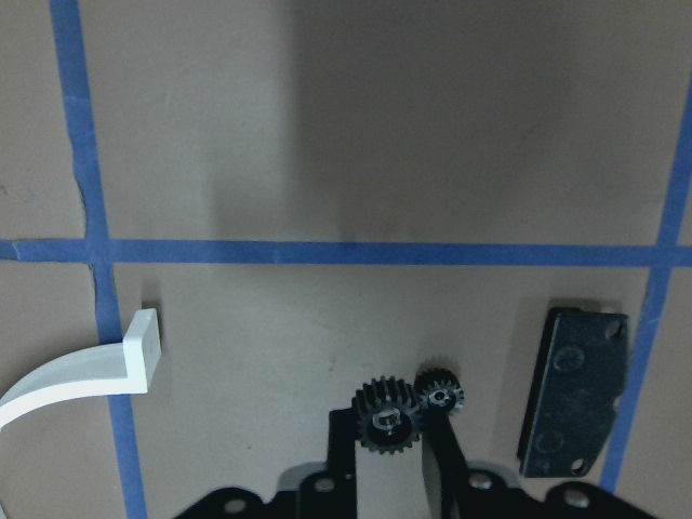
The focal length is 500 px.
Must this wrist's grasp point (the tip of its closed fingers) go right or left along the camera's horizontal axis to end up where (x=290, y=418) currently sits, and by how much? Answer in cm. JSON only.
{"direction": "left", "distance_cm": 4.0}

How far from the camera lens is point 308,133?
193mm

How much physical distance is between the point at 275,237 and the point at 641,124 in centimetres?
15.6

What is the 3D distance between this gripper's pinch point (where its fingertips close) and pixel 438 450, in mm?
36

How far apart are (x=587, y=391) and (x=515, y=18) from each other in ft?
0.540

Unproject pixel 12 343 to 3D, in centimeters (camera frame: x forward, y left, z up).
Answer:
(21.2, 14.3, -3.5)

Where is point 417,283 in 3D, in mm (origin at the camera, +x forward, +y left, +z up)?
(218, -30, -10)

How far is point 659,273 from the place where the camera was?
0.226 metres

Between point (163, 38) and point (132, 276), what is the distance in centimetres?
9.3

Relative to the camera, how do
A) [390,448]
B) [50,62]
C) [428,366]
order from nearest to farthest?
[390,448] < [50,62] < [428,366]

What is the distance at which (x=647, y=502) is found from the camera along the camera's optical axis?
0.272m

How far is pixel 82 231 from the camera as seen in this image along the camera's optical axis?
199mm

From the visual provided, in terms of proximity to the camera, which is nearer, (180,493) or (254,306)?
(254,306)

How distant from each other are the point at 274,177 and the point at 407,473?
121 mm

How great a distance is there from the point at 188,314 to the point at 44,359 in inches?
2.58

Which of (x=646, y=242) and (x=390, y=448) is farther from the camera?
(x=646, y=242)

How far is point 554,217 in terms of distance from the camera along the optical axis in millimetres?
213

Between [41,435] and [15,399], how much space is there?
0.133ft

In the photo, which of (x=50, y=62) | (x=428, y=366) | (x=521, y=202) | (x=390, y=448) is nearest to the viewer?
(x=390, y=448)

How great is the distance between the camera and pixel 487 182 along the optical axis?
20.5 cm

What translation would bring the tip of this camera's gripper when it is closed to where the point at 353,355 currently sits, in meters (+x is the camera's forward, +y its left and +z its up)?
(0.067, 0.011, 0.015)

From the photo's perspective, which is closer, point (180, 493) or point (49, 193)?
point (49, 193)

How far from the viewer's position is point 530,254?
21.8 cm

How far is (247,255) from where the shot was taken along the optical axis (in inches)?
8.18

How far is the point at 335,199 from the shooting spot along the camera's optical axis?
0.203 metres

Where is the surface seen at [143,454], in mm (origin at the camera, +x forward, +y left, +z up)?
(236, 97, -91)

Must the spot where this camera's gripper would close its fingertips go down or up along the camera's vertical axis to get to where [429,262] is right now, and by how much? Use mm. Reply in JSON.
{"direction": "up", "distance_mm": 57}
